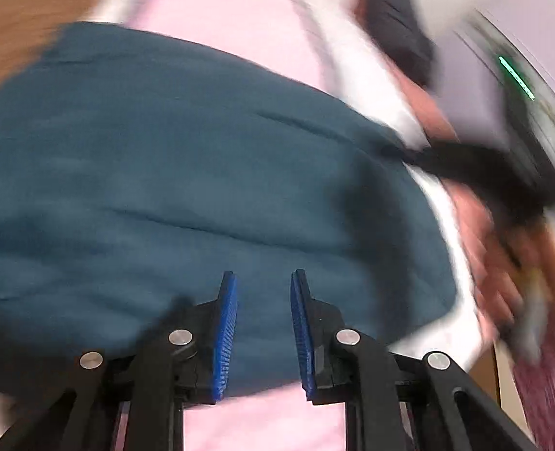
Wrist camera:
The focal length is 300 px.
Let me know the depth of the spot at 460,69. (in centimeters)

152.4 centimetres

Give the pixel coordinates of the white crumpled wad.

I don't see any white crumpled wad in this image.

